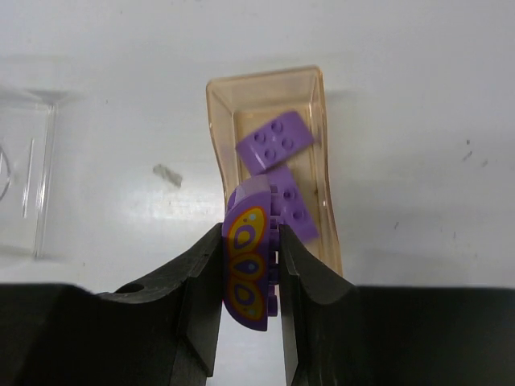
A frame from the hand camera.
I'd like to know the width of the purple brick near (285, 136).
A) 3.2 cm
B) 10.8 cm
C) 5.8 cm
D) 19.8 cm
A
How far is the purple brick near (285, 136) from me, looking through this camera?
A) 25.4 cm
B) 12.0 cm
A
